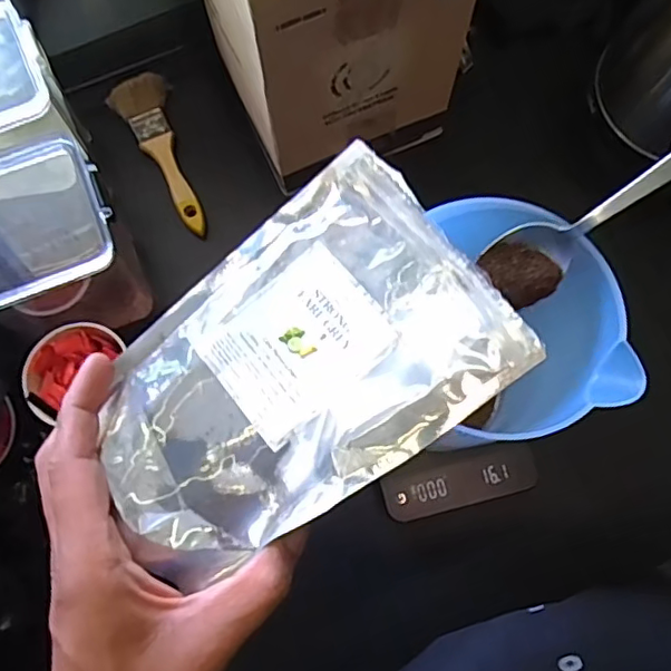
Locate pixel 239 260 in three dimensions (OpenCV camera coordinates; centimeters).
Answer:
(-4.4, -3.4, 28.4)

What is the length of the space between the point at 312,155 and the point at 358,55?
10.5 centimetres

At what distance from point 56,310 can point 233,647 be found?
0.307 metres

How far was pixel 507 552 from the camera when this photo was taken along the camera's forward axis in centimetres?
54.4

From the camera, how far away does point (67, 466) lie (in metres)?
0.248

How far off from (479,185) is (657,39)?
212 millimetres

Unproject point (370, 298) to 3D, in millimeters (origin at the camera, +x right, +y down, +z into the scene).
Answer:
(15, -15, 260)

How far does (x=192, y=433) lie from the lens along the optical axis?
300mm

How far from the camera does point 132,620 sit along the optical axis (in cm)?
23.8

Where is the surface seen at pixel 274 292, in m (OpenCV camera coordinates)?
(-0.026, -0.019, 0.272)

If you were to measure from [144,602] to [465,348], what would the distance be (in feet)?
0.537

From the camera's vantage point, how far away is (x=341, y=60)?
45.4cm

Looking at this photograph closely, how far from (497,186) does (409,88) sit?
19.2 centimetres

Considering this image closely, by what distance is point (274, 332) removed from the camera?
0.875 ft

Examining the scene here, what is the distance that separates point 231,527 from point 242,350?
0.078m

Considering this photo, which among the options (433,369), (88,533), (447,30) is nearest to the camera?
(88,533)

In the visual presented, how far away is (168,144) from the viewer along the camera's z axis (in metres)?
0.594

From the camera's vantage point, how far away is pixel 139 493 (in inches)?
10.63

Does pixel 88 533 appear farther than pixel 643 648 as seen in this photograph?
No

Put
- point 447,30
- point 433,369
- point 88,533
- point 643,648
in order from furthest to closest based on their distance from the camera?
point 447,30 > point 643,648 > point 433,369 > point 88,533

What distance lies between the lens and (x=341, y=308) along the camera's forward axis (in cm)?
26.3

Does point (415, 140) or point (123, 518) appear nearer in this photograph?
point (123, 518)

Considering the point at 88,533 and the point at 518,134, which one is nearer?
the point at 88,533
